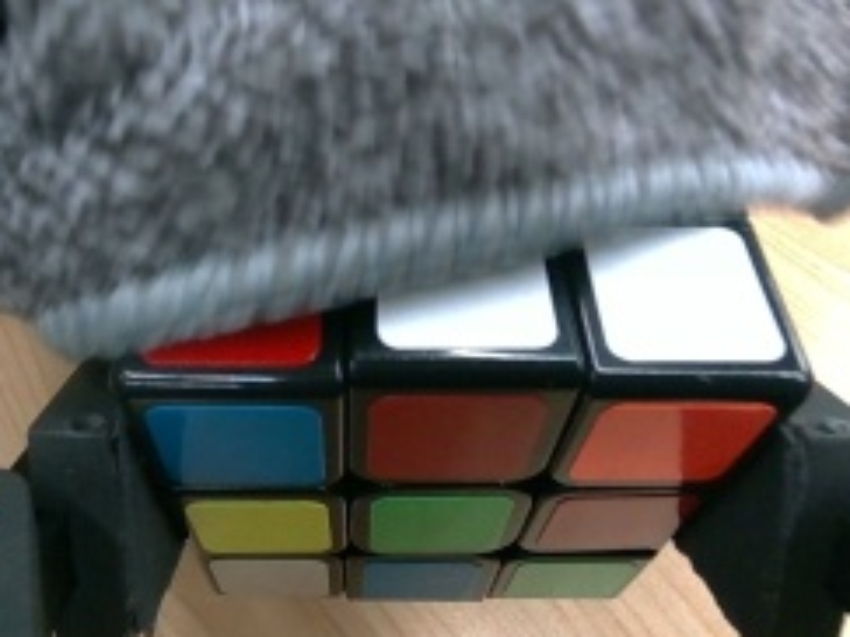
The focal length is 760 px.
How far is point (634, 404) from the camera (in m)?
0.07
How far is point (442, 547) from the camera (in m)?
0.09
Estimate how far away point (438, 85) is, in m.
0.08
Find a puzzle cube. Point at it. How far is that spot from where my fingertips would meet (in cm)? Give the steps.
Where the fingertips would meet: pixel (414, 348), depth ≈ 11.2 cm
Puzzle cube: pixel (463, 439), depth ≈ 7.4 cm
Forward = object depth − fingertip depth = 7.4 − 11.2 = -3.8 cm
Right of the fingertips ≈ 0.2 cm
Down from the fingertips ≈ 0.7 cm
Distance = √(forward² + right² + down²) = √((-3.8)² + 0.2² + 0.7²) = 3.9 cm
